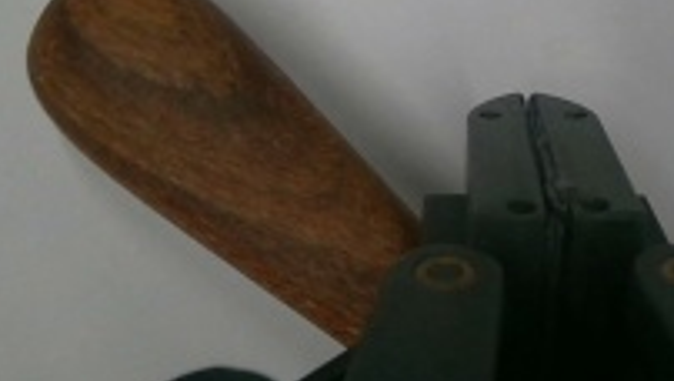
<question>Checking: how far is the surface at (488,95) from my camera right now, in m? Format: JSON</question>
<answer>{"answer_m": 0.121}</answer>
<question>Give me the depth of the surface at (355,252). [m] Format: JSON</question>
<answer>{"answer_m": 0.093}</answer>
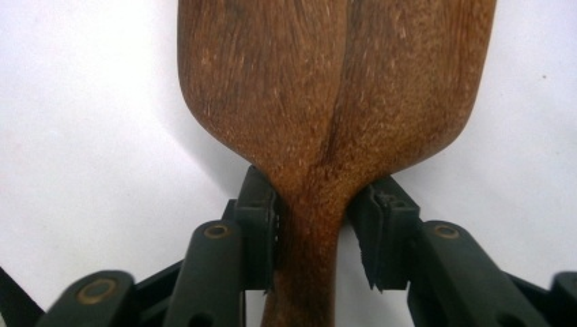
<question>Checking: how far is the surface at (112,91) from my camera right now, in m? Format: JSON</question>
<answer>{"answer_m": 0.112}</answer>
<question>Give me the depth of the surface at (71,154). [m] Format: JSON</question>
<answer>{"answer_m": 0.112}</answer>
